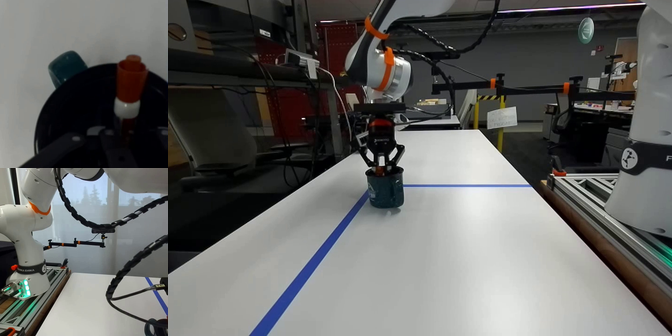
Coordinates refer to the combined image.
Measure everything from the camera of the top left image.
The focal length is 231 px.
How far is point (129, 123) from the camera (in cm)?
14.3
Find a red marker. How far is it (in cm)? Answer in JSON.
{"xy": [131, 84], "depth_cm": 13.0}
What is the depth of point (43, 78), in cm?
25.2
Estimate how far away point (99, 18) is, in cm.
27.1
